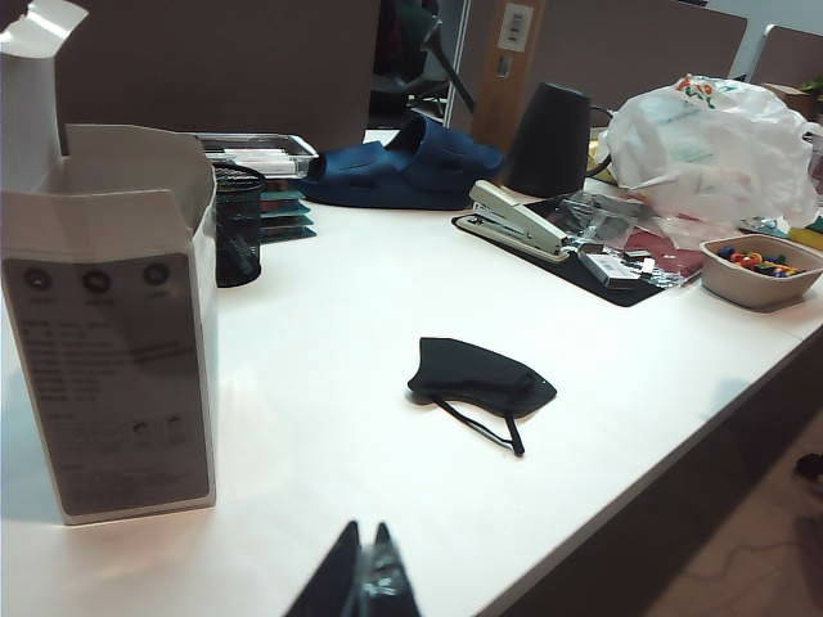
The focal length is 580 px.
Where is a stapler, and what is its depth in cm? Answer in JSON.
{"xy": [502, 219], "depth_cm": 77.9}
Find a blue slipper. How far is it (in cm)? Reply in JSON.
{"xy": [430, 166], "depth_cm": 83.0}
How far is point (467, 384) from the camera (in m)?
0.478
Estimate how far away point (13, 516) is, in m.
0.318
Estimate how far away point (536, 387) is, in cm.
49.5
